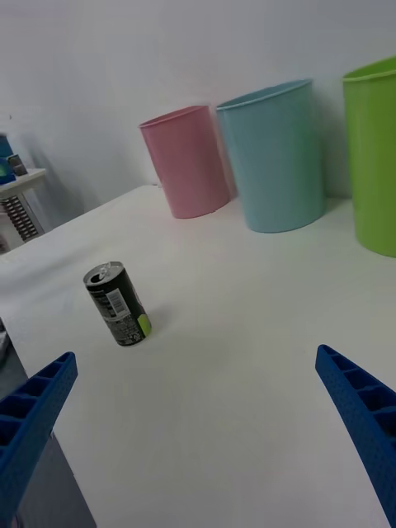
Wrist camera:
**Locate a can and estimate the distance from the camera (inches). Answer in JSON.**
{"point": [117, 304], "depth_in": 15.4}

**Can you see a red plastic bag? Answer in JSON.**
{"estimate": false}

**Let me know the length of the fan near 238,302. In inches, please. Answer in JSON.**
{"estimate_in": null}

